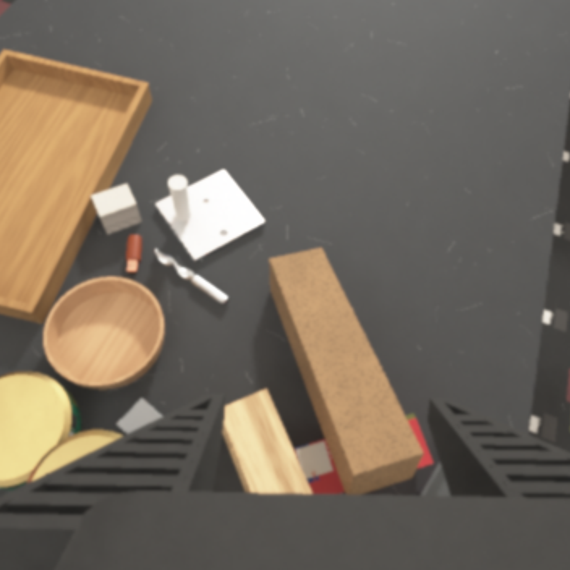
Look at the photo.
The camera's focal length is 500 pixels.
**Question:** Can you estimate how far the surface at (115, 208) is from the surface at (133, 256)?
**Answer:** approx. 4.9cm

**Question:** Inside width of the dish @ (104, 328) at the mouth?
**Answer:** approx. 9.2cm

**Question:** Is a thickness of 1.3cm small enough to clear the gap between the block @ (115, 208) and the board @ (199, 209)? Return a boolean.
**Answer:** true

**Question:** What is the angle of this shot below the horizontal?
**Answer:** approx. 64°

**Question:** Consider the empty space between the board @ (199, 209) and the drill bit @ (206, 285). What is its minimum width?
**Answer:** approx. 1.0cm

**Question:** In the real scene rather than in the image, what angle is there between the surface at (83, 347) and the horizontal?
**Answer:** approx. 0°

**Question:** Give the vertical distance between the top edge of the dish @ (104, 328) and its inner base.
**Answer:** approx. 2.1cm

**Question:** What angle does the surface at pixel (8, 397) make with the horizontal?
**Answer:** approx. 0°

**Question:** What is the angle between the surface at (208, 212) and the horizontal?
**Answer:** approx. 1°

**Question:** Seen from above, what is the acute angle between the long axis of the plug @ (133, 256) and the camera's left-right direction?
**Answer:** approx. 86°

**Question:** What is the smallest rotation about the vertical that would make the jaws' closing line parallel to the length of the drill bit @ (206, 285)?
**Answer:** approx. 34°

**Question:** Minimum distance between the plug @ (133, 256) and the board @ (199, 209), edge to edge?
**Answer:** approx. 3.0cm

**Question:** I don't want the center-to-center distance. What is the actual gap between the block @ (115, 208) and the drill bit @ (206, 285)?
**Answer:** approx. 4.0cm

